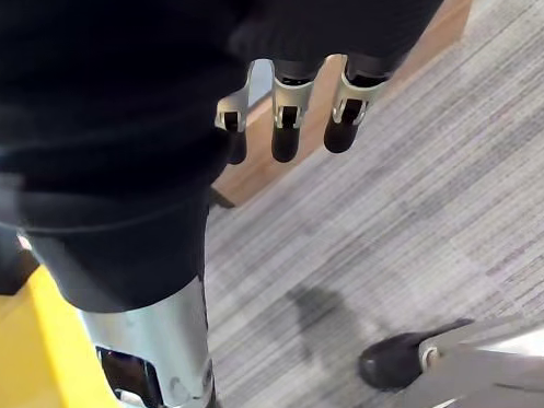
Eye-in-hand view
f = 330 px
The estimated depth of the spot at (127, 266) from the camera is 5.6 cm.
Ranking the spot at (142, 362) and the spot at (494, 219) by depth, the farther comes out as the spot at (494, 219).
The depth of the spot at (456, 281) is 54.8 cm.
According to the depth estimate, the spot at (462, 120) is 62.5 cm from the camera.
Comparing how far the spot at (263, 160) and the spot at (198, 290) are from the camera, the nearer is the spot at (198, 290).
